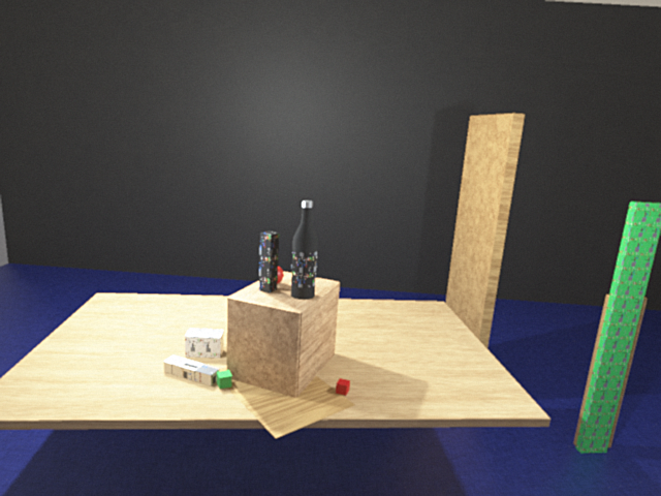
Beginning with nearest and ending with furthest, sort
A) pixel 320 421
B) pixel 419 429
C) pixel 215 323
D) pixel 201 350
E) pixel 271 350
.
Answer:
pixel 320 421 < pixel 271 350 < pixel 201 350 < pixel 215 323 < pixel 419 429

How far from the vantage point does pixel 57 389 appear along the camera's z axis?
135.9 cm

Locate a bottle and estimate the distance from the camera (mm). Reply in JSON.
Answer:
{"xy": [304, 256], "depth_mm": 1393}

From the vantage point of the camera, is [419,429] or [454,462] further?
[419,429]

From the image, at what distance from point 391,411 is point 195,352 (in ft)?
2.283

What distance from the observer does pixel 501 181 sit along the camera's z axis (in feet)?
7.437

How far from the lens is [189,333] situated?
1594mm

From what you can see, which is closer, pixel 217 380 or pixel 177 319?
pixel 217 380

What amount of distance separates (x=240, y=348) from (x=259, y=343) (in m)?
0.076

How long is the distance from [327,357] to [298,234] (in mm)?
481

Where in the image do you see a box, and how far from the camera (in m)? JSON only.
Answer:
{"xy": [269, 261], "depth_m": 1.438}

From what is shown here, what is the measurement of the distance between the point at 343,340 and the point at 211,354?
0.503 meters

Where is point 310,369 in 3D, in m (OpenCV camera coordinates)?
(-0.064, 0.384, 1.462)

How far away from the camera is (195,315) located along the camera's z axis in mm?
1934

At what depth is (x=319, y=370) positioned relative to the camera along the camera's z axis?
1.547 m

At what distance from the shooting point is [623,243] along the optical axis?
195.8cm

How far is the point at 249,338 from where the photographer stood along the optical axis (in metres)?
1.407

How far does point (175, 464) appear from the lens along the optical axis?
1.953 m

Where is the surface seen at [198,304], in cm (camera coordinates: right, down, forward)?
(-58.6, 25.1, 205.6)
